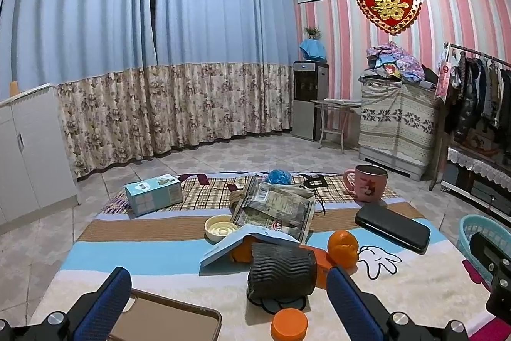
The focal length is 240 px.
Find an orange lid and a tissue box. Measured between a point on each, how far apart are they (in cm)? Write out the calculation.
Orange lid: pixel (288, 328), depth ≈ 21.9 cm
Tissue box: pixel (147, 196), depth ≈ 46.1 cm
Offset in the image plane ≈ 26.7 cm
Depth offset = 46.1 − 21.9 = 24.2 cm
Distance = √(offset in the image plane² + depth offset²) = √(26.7² + 24.2²) = 36.0 cm
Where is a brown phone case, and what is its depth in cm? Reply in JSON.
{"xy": [177, 333], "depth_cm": 22.9}
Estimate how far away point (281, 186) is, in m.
0.45
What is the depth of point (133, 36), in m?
1.76
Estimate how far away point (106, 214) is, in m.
0.47
